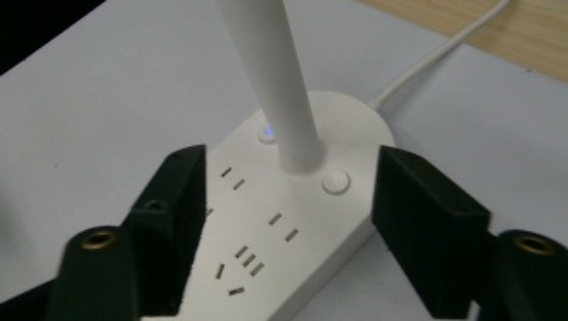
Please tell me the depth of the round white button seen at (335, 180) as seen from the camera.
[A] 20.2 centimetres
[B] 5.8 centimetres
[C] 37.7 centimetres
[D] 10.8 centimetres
A
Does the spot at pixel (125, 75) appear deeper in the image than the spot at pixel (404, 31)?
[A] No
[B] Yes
B
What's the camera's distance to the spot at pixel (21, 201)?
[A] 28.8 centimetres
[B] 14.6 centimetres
A
